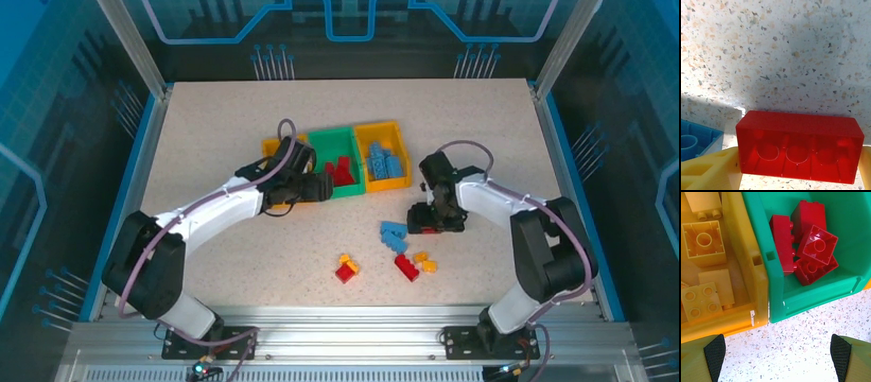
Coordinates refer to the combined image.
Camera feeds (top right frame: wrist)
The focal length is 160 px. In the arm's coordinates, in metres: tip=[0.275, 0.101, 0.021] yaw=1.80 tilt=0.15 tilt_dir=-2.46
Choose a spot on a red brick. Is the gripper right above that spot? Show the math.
Red brick: at (798, 138)
Spot straight below the gripper: (801, 154)
Error right in the picture ≈ 0.000 m
Error up in the picture ≈ 0.016 m
Picture right, in the arm's axes = (cos(yaw), sin(yaw)) = (cos(1.80), sin(1.80)) = (-0.227, 0.974)
Picture up, in the arm's axes = (-sin(yaw), cos(yaw)) = (-0.974, -0.227)
Move = error right × picture right + error up × picture up = 0.000 × (-0.227, 0.974) + 0.016 × (-0.974, -0.227) = (-0.016, -0.004) m
Goal = tip + move = (0.275, 0.101) + (-0.016, -0.004) = (0.259, 0.097) m
Length of the move = √((-0.016)² + (-0.004)²) = 0.016 m
Lined up (within 0.02 m)? 0.016 < 0.02, so yes
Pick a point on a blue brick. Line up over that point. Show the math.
Blue brick: at (687, 140)
Spot straight below the gripper: (801, 154)
Error right in the picture ≈ -0.075 m
Error up in the picture ≈ 0.004 m
Picture right, in the arm's axes = (cos(yaw), sin(yaw)) = (cos(1.80), sin(1.80)) = (-0.227, 0.974)
Picture up, in the arm's axes = (-sin(yaw), cos(yaw)) = (-0.974, -0.227)
Move = error right × picture right + error up × picture up = -0.075 × (-0.227, 0.974) + 0.004 × (-0.974, -0.227) = (0.013, -0.074) m
Goal = tip + move = (0.275, 0.101) + (0.013, -0.074) = (0.288, 0.027) m
Length of the move = √(0.013² + (-0.074)²) = 0.075 m
Lined up to begin with (within 0.02 m)? 0.075 ≥ 0.02, so no
